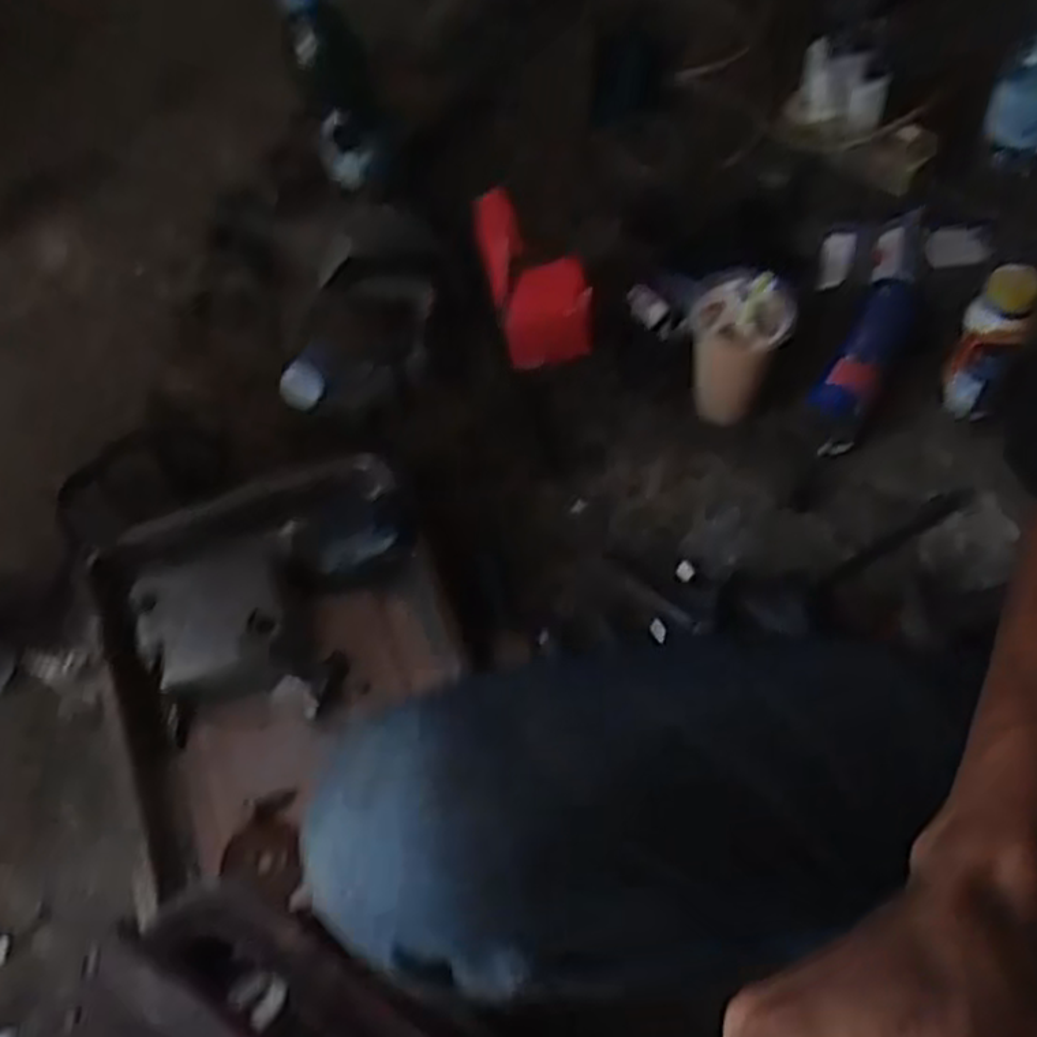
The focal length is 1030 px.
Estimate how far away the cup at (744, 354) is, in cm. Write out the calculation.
Endpoints: (776, 276), (697, 415)
Physical size ≈ 13.1 cm
Size in pixels = √((776 - 697)² + (415 - 276)²) = 160 px
Depth = focal length · physical size / size in pixels = 1030 · 13.1 / 160 = 84.3 cm
